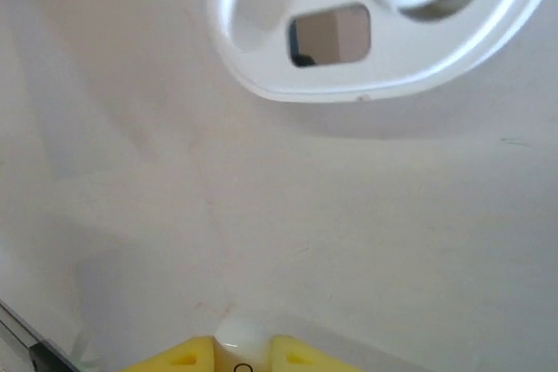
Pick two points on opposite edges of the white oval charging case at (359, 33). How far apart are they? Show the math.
Actual size ≈ 5.4 cm
Opposite edges: (211, 33), (513, 33)
Size in the image = 513 − 211 = 302 px
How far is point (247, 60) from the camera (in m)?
0.08
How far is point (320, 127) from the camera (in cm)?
9.4
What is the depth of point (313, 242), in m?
0.11
